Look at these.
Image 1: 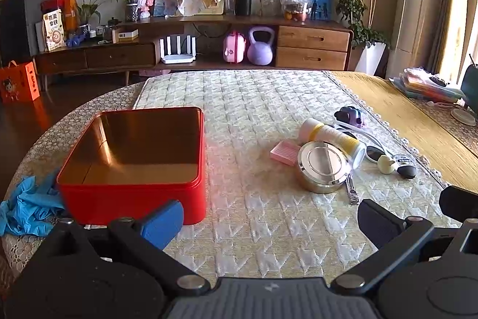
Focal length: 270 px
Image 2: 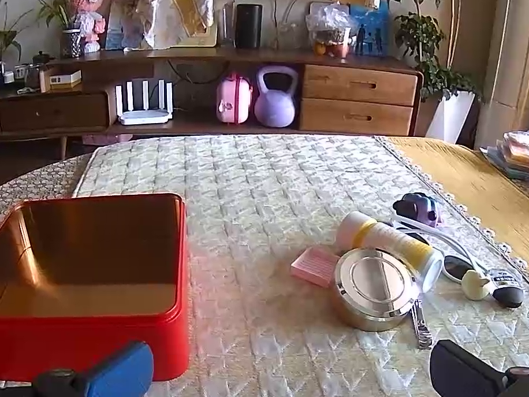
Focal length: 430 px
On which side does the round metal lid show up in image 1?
Right
